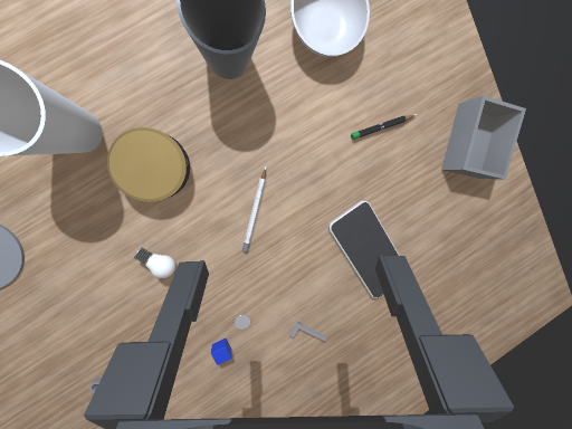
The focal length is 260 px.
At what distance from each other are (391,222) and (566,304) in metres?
0.41

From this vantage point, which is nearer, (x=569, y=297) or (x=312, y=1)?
(x=312, y=1)

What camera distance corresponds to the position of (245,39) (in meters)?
0.31

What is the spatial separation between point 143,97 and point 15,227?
0.22 metres

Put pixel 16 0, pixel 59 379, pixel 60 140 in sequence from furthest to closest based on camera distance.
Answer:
pixel 59 379
pixel 16 0
pixel 60 140

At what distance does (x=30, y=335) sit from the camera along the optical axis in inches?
13.20

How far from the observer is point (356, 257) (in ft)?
1.28

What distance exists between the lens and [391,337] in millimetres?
434

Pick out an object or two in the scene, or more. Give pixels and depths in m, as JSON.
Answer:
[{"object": "block", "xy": [221, 351], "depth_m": 0.361}, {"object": "bulb", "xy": [156, 263], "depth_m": 0.324}, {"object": "can", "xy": [148, 164], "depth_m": 0.296}, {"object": "pencil", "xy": [254, 211], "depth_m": 0.353}, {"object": "coin", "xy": [242, 322], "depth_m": 0.381}, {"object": "cup", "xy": [223, 31], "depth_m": 0.313}]

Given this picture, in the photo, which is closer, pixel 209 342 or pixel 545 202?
pixel 209 342

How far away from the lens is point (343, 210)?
38.3 cm

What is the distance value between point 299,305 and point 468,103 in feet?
1.26

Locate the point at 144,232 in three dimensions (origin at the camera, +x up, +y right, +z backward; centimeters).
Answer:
(-2.4, -18.6, -34.0)

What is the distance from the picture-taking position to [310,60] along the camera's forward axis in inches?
13.47

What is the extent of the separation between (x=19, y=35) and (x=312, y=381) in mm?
594

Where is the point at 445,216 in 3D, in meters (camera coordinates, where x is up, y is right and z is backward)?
(-0.003, 0.256, -0.415)

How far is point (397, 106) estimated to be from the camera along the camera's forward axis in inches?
14.67

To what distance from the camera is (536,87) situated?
3.584 feet
